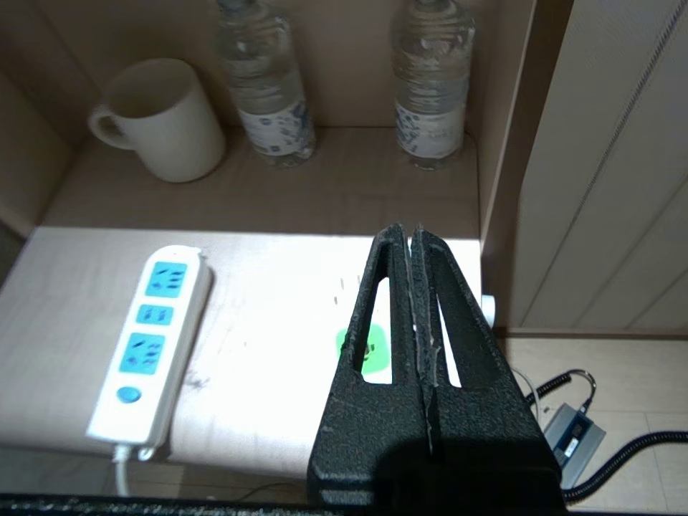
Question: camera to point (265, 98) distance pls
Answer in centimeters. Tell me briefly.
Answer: Approximately 42.9 centimetres.

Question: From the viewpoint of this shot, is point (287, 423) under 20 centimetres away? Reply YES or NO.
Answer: NO

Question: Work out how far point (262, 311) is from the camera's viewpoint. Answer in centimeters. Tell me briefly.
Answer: I'd estimate 42.6 centimetres.

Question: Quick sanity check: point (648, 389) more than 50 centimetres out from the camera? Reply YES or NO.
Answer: YES

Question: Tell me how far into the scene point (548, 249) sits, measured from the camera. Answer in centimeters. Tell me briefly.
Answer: Maybe 80.8 centimetres.

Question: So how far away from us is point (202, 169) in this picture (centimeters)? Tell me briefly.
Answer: The camera is 51.1 centimetres from point (202, 169).

